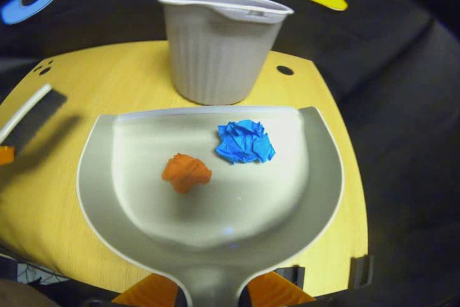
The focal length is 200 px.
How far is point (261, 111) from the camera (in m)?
0.178
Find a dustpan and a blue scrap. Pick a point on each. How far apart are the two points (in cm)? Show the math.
Dustpan: at (211, 227), depth: about 16.1 cm
Blue scrap: at (246, 142), depth: about 17.8 cm
Offset in the image plane: about 9.0 cm
Depth offset = 17.8 - 16.1 = 1.7 cm
Straight-line distance = sqrt(offset in the image plane^2 + depth offset^2) = sqrt(9.0^2 + 1.7^2) = 9.2 cm
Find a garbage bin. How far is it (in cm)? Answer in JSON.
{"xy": [220, 50], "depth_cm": 23.7}
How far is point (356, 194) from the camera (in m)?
0.317
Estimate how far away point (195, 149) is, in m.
0.186
